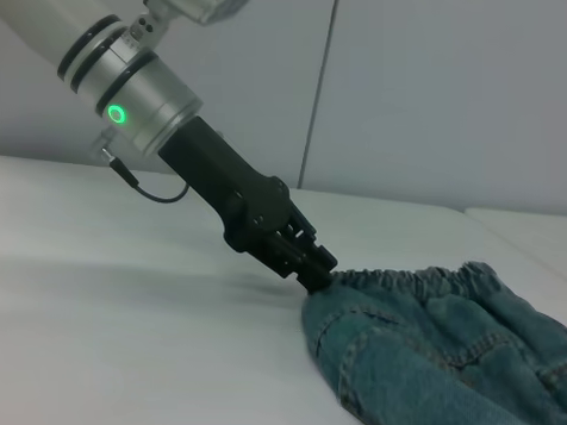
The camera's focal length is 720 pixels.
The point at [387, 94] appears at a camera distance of 32.6 in.
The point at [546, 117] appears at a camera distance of 34.5 in.
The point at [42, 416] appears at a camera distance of 13.3 in.
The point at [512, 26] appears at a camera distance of 32.4 in.
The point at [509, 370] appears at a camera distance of 15.8 in.
